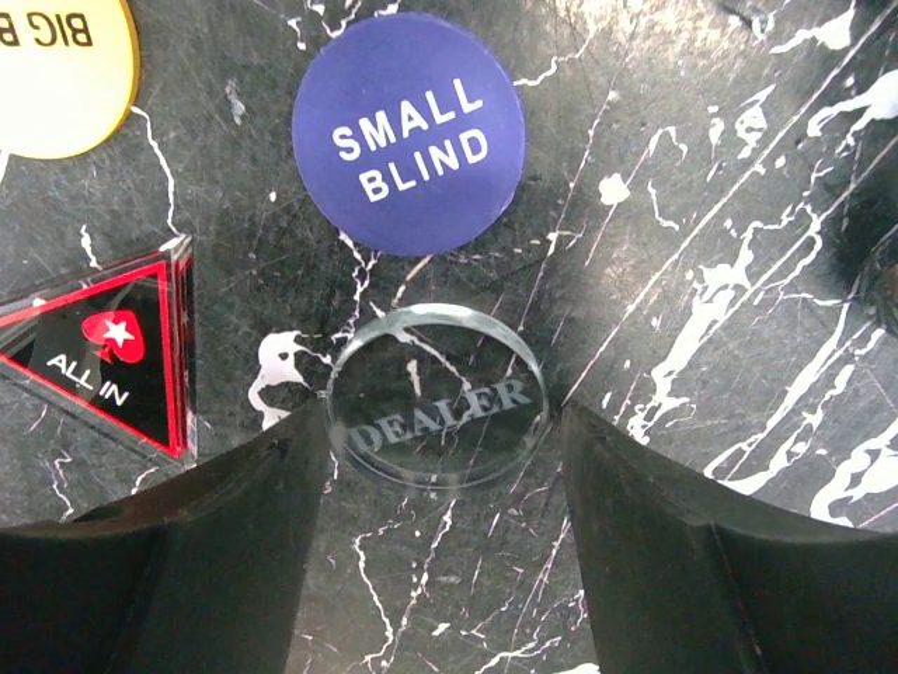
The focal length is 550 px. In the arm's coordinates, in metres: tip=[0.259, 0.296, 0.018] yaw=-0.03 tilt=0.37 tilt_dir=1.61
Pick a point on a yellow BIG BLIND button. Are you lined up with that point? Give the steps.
Yellow BIG BLIND button: at (70, 52)
Going straight down, the gripper lands at: (444, 411)
Offset right in the picture: about -0.072 m
Offset up in the picture: about 0.088 m
Picture right, in the arm's axes = (cos(yaw), sin(yaw)) = (cos(-0.03), sin(-0.03)) = (1.000, -0.030)
Picture up, in the arm's axes = (-sin(yaw), cos(yaw)) = (0.030, 1.000)
Move = offset right * picture right + offset up * picture up = -0.072 * (1.000, -0.030) + 0.088 * (0.030, 1.000) = (-0.069, 0.090) m
Goal = tip + move = (0.259, 0.296) + (-0.069, 0.090) = (0.190, 0.386) m
Length of the move = sqrt((-0.069)^2 + 0.090^2) = 0.113 m
Lined up (within 0.02 m)? 0.113 >= 0.02, so no
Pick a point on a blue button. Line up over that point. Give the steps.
Blue button: at (410, 141)
Going straight down, the gripper lands at: (444, 411)
Offset right in the picture: about -0.007 m
Offset up in the picture: about 0.071 m
Picture right, in the arm's axes = (cos(yaw), sin(yaw)) = (cos(-0.03), sin(-0.03)) = (1.000, -0.030)
Picture up, in the arm's axes = (-sin(yaw), cos(yaw)) = (0.030, 1.000)
Move = offset right * picture right + offset up * picture up = -0.007 * (1.000, -0.030) + 0.071 * (0.030, 1.000) = (-0.005, 0.071) m
Goal = tip + move = (0.259, 0.296) + (-0.005, 0.071) = (0.254, 0.367) m
Length of the move = sqrt((-0.005)^2 + 0.071^2) = 0.071 m
Already lined up (within 0.02 m)? 0.071 >= 0.02, so no
